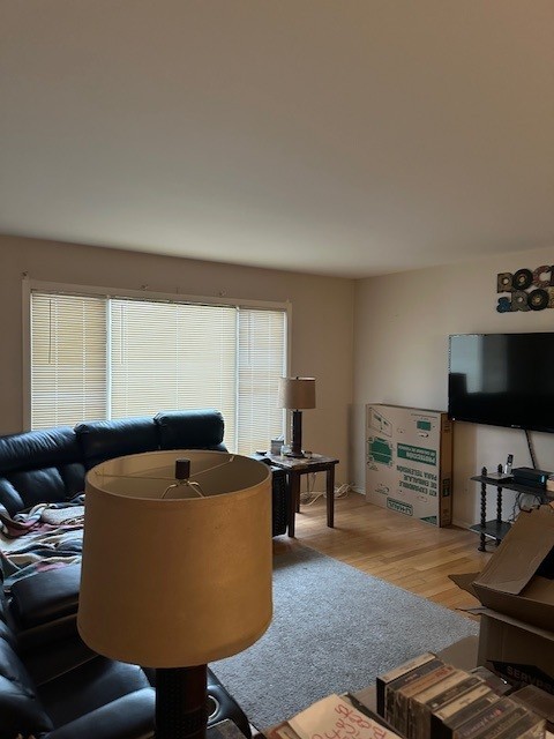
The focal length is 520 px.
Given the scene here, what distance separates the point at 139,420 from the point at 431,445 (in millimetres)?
2672

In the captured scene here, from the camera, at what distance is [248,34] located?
1.43 metres

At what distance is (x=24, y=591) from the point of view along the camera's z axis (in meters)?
2.05

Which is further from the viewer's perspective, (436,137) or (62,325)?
(62,325)

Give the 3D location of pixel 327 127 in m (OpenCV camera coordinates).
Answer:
(0.19, -0.93, 2.02)

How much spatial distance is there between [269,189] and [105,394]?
8.30ft

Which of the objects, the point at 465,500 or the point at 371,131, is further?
the point at 465,500

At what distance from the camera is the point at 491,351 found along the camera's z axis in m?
4.45

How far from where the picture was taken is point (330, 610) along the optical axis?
327cm

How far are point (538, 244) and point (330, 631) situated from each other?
3216 millimetres

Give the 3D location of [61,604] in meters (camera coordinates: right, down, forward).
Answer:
(-0.83, 0.91, 2.03)

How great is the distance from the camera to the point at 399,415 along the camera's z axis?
525 centimetres

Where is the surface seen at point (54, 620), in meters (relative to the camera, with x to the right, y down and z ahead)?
(-0.85, 0.96, 2.00)

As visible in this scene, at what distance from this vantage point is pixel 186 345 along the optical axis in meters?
4.92

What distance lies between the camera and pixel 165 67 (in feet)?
5.29

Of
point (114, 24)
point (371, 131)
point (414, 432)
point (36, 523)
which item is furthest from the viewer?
point (414, 432)

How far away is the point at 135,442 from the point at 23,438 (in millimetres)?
813

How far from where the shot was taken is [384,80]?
5.49ft

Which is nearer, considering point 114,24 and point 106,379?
point 114,24

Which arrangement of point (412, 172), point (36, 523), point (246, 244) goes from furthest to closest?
point (246, 244) → point (36, 523) → point (412, 172)

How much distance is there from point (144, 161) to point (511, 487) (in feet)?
11.2

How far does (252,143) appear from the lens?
7.13ft

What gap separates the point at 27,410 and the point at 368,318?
364cm
